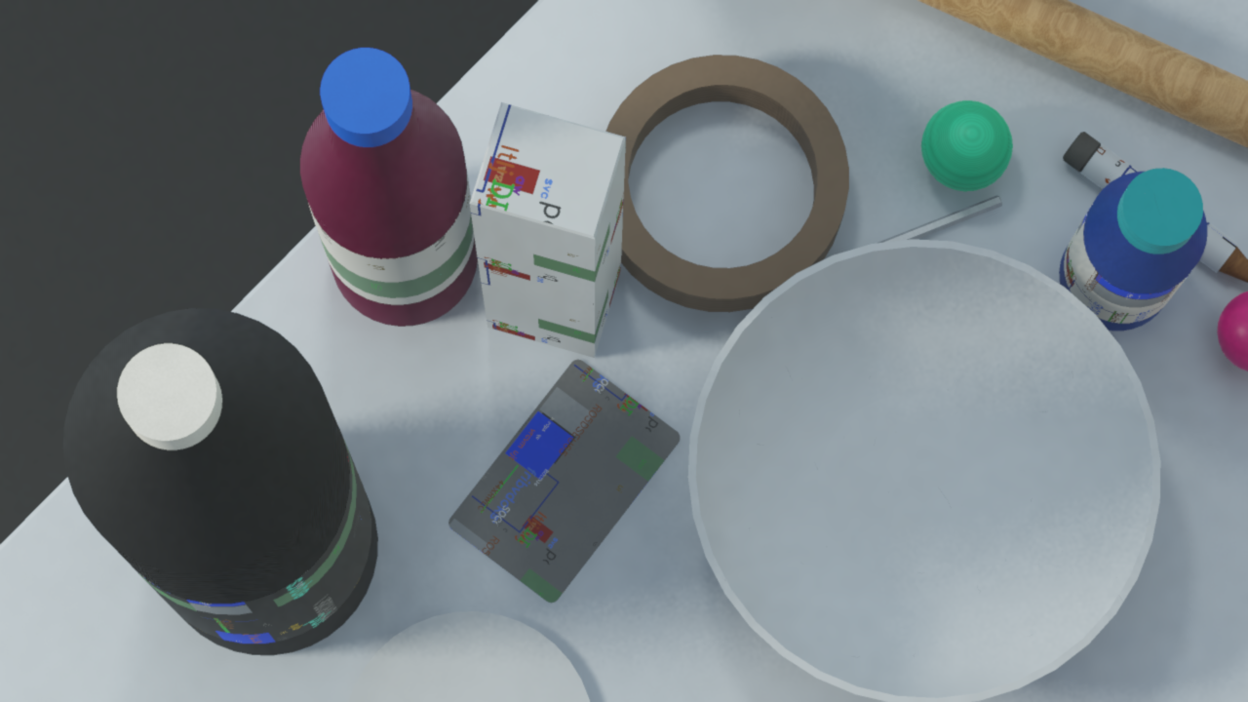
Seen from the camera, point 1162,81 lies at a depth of 1.30 m.
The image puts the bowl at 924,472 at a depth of 1.29 m.
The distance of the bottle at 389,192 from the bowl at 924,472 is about 0.27 m.
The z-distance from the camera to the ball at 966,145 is 1.28 m.
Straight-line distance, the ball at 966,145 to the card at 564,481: 0.21 m.
